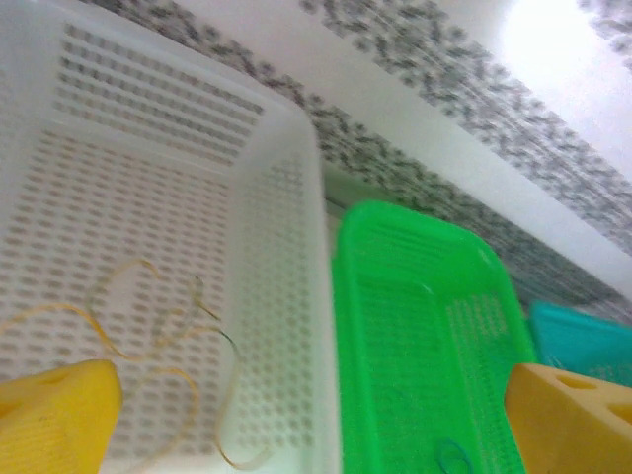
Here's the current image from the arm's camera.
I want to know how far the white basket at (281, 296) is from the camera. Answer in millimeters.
roughly 318mm
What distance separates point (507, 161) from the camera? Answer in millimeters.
roughly 449mm
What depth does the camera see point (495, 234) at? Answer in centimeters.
roughly 56.5cm
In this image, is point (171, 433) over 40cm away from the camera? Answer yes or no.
no
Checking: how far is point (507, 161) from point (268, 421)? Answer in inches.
roughly 15.0in
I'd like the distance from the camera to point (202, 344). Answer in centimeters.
roughly 32.7cm
